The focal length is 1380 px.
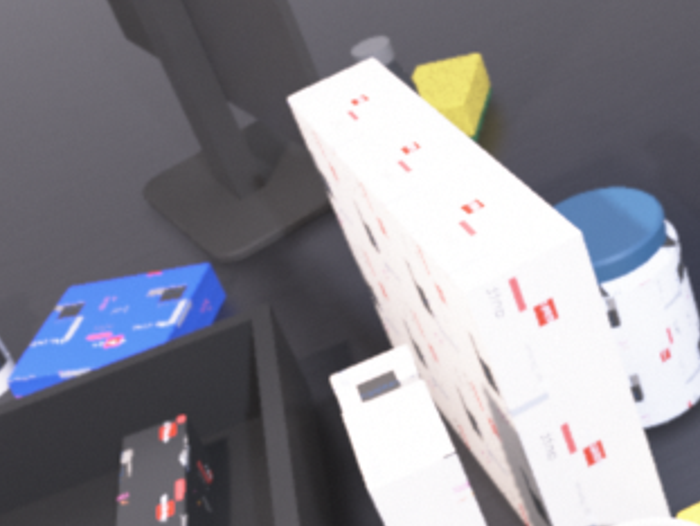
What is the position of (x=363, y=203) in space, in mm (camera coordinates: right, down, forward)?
(8, -33, 761)

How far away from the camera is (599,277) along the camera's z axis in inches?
28.71

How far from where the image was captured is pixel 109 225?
50.14 inches

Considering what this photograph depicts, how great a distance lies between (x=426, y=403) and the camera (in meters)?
0.60

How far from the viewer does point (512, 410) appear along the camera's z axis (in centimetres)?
63.5

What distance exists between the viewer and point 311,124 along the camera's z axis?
80.6cm

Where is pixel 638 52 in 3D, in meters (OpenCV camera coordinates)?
(0.250, -0.183, 1.192)

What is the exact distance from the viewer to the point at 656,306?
0.74m

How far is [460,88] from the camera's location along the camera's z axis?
3.812ft

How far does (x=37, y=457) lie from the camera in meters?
0.92
